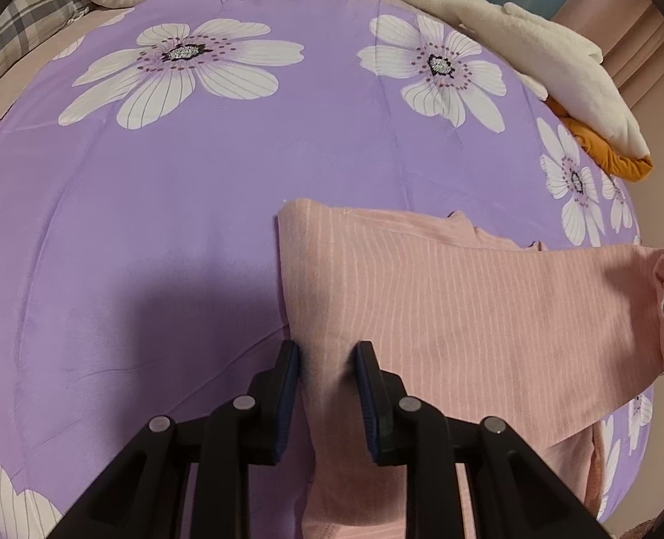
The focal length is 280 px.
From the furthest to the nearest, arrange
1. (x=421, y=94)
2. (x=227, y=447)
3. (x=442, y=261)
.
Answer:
1. (x=421, y=94)
2. (x=442, y=261)
3. (x=227, y=447)

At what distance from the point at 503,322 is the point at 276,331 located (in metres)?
0.158

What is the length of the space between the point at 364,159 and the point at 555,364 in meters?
0.231

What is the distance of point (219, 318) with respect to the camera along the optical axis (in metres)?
0.124

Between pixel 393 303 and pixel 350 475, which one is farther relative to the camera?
pixel 393 303

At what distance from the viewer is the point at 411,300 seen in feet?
0.513

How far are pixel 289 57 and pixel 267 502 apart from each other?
0.362 m

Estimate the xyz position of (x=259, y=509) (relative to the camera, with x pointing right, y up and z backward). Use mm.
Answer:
(-33, -109, -91)

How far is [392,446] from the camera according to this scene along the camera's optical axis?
6.7 cm

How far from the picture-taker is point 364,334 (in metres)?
0.126

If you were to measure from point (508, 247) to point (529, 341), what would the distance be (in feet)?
0.265

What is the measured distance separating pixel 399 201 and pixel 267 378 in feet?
0.491

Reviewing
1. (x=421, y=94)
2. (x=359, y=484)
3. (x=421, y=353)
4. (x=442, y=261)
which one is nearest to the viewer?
(x=359, y=484)

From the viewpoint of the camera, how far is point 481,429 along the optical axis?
2.62 inches

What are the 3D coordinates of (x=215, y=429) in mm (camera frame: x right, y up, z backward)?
(-32, -44, -64)

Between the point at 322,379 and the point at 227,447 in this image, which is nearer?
the point at 227,447

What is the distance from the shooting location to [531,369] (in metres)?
0.165

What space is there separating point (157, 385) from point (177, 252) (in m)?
0.066

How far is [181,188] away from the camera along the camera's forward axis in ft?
0.466

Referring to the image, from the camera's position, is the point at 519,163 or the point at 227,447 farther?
the point at 519,163

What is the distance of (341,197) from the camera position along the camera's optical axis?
176mm

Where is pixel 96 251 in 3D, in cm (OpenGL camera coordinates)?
(-12.4, 1.1, -11.1)

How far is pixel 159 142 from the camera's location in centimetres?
14.8
